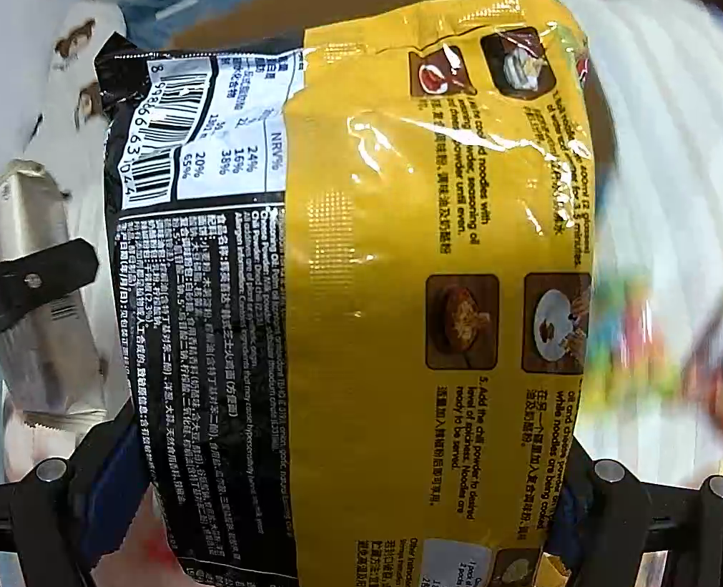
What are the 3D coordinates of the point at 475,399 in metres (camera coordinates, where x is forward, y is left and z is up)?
(0.072, -0.019, -0.018)

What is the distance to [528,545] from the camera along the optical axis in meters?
0.075

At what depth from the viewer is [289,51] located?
82mm

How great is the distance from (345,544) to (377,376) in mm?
37

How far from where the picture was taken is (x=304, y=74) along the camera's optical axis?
0.078 metres

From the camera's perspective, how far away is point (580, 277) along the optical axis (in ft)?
0.220

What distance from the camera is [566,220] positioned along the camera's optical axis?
0.066 meters

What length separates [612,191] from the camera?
0.793ft

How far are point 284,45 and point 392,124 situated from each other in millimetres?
36

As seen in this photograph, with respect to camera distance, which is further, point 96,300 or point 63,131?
point 63,131

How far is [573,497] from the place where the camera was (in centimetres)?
7.0

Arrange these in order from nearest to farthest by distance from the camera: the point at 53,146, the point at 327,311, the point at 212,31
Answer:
the point at 327,311, the point at 212,31, the point at 53,146

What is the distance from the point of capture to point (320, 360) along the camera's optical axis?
74 millimetres

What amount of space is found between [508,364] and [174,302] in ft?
0.195

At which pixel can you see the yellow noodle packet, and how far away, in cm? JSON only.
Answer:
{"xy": [367, 315], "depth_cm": 7.2}

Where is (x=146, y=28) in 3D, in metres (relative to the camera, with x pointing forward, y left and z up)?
(1.044, 0.644, 0.795)

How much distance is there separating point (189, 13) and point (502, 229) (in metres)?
1.349

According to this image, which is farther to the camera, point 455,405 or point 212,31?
point 212,31
